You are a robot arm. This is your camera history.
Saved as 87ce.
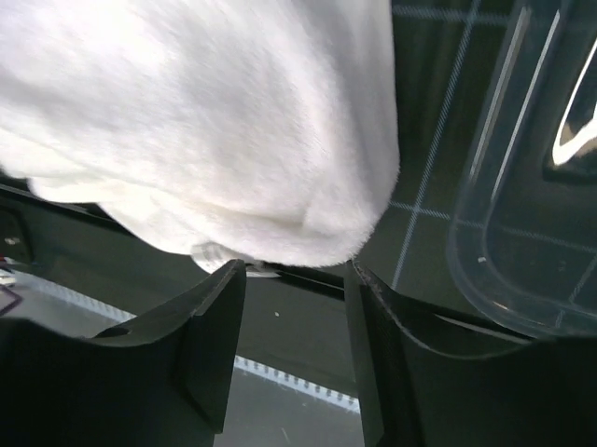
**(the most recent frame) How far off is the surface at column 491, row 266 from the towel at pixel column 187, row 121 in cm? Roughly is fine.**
21 cm

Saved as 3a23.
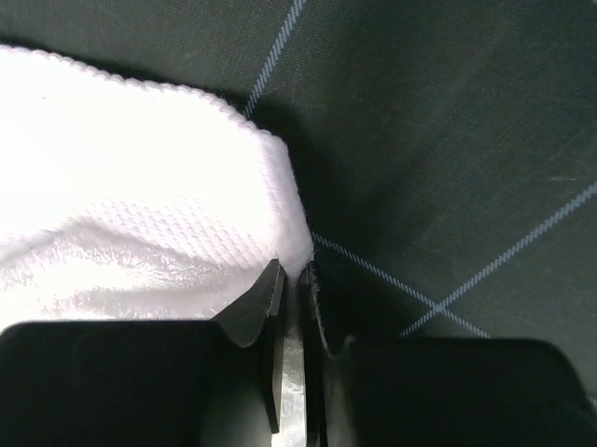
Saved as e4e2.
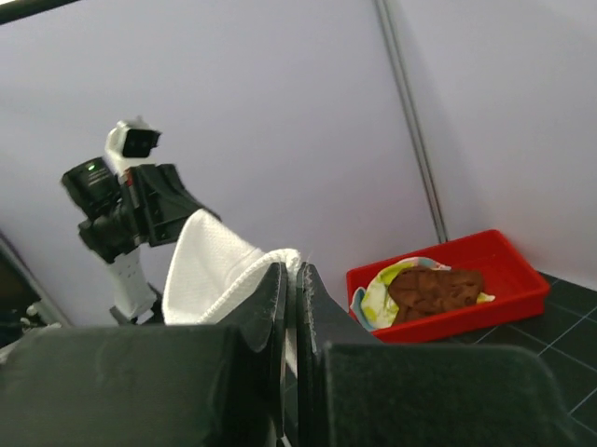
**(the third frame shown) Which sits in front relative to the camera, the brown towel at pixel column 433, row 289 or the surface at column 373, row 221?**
The brown towel at pixel column 433, row 289

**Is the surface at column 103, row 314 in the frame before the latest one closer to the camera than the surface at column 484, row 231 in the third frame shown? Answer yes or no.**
Yes

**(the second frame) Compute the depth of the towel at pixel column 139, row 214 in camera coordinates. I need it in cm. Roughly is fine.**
15 cm

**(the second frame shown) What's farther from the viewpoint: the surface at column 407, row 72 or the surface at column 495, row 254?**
The surface at column 495, row 254

